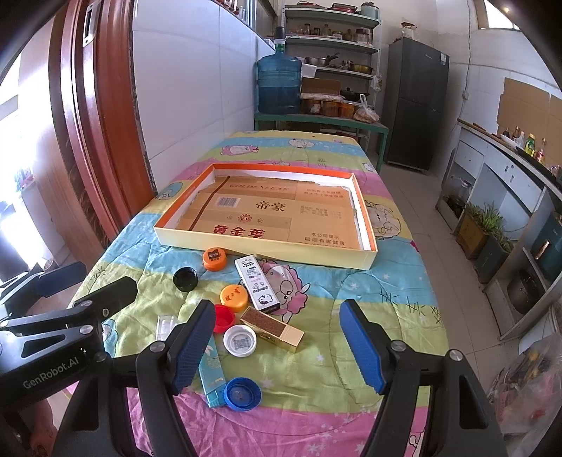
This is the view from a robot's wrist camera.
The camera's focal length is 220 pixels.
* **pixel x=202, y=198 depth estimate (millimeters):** 372
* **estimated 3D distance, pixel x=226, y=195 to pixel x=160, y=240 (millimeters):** 148
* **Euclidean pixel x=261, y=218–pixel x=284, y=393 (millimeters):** 249
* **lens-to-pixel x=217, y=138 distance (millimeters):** 683
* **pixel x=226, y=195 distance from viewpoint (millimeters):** 376
